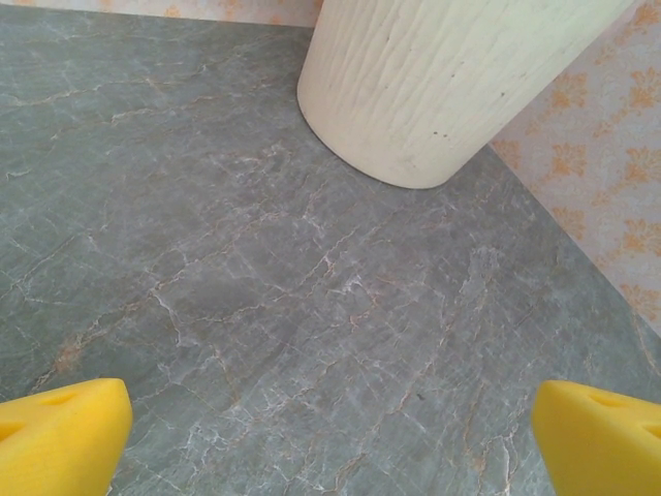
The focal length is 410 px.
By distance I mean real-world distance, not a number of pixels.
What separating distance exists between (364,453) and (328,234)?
179 mm

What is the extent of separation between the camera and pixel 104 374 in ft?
0.768

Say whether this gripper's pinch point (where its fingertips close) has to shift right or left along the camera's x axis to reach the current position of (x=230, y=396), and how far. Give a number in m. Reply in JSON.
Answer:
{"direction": "left", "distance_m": 0.061}

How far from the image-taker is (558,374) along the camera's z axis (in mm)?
379

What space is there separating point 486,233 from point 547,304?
99 mm

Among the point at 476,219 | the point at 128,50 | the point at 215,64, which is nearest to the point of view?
the point at 128,50

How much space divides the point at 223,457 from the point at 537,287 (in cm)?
36.6

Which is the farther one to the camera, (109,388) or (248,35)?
(248,35)

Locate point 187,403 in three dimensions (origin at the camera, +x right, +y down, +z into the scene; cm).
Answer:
(-8.3, 9.3, 24.3)

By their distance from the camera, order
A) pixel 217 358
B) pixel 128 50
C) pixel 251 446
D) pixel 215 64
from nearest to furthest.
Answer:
1. pixel 251 446
2. pixel 217 358
3. pixel 128 50
4. pixel 215 64

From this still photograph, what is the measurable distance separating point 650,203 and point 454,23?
1.361ft

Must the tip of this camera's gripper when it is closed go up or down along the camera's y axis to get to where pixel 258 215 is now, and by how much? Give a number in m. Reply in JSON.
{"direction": "up", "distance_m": 0.063}

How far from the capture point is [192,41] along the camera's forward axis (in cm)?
44.5

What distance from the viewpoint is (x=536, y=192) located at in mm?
631

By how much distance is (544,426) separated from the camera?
0.091 m

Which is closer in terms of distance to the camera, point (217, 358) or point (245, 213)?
point (217, 358)

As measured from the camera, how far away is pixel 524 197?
0.541 meters

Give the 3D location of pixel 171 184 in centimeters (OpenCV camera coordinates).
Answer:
(-12.4, -5.2, 32.7)

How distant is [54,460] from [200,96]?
1.269 ft

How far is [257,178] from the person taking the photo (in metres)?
0.368

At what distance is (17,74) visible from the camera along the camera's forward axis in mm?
327

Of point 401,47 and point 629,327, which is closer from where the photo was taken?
point 401,47

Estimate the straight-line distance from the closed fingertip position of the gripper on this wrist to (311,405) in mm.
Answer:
192

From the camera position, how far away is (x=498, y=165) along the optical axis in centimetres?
56.2

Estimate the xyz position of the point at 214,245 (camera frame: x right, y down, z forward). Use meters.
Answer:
(-0.085, -0.003, 0.311)

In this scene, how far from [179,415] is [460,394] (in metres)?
0.213

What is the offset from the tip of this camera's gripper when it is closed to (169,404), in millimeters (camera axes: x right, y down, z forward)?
(-93, 57, 145)
